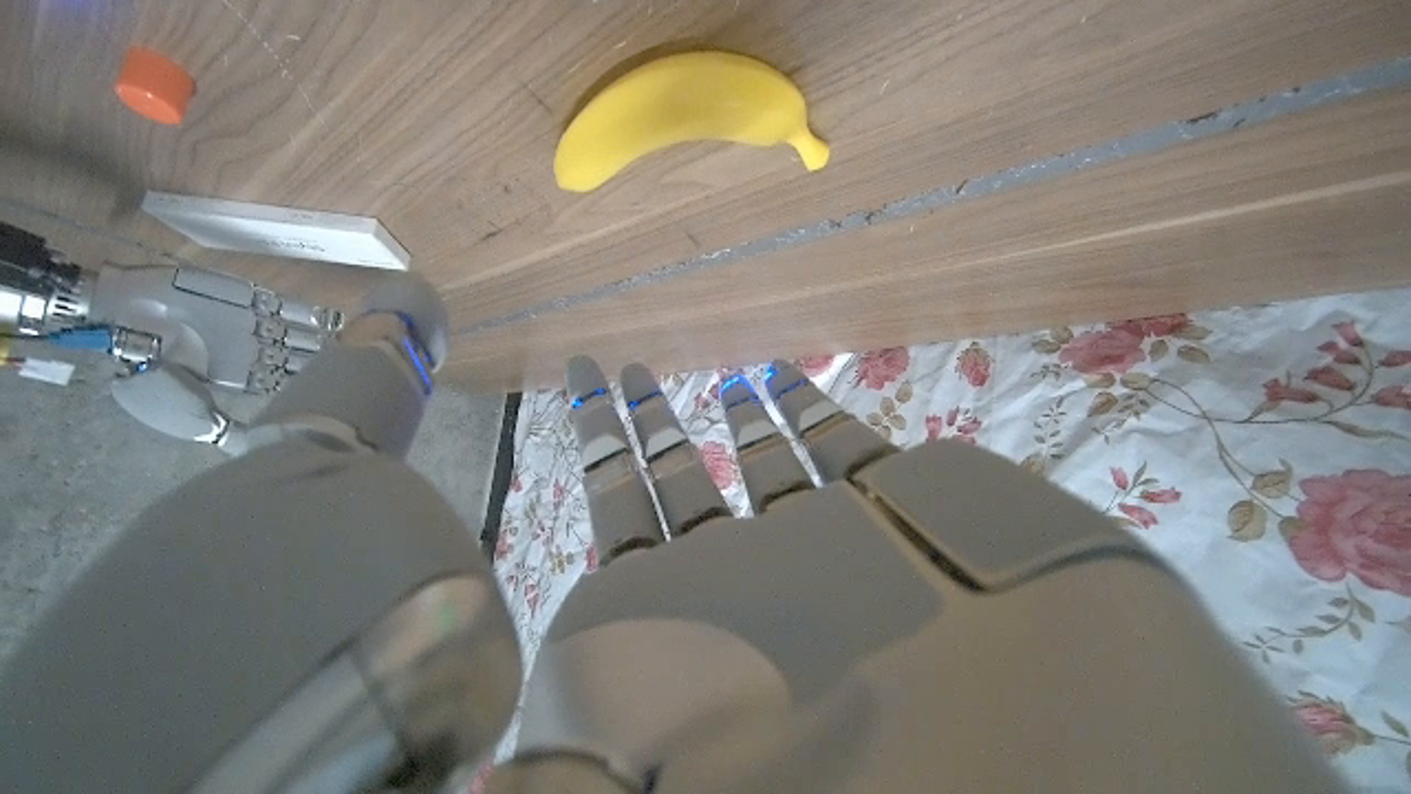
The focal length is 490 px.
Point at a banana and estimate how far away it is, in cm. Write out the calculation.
Pixel: (682, 117)
Opposite edges: (566, 128), (805, 106)
Size in pixels = √((805 − 566)² + (128 − 106)²) = 240 px
Real size ≈ 12.9 cm
Depth = focal length × real size ÷ size in pixels = 490 × 12.9 ÷ 240 = 26.3 cm
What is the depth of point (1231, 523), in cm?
37.3
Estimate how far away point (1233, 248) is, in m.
0.349
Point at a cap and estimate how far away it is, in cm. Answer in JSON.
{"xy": [153, 82], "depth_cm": 27.3}
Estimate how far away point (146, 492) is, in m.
0.672
